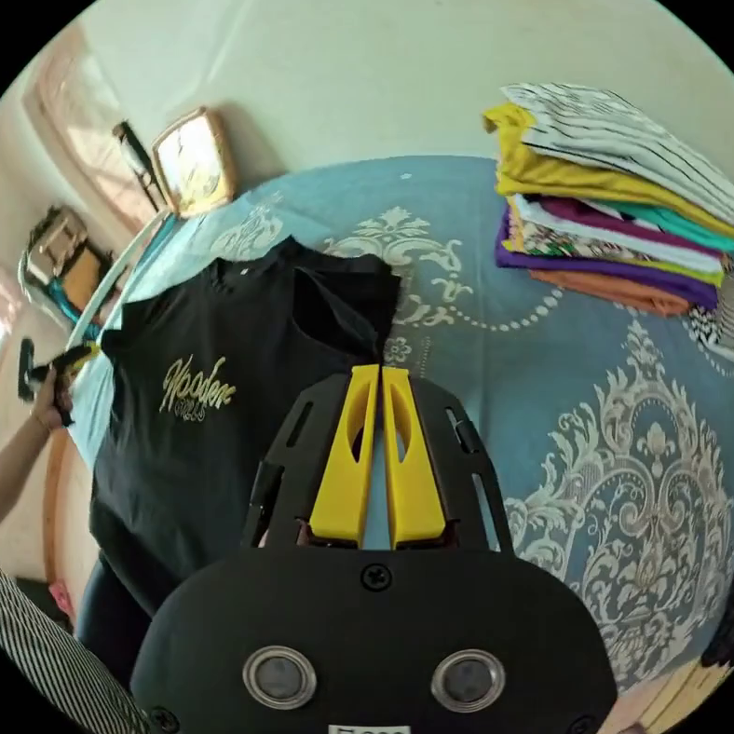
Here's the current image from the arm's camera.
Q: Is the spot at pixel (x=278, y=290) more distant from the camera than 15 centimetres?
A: Yes
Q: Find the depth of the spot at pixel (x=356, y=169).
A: Around 51.8 centimetres
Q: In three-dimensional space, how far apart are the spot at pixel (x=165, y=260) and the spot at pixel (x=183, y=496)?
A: Around 73.2 centimetres
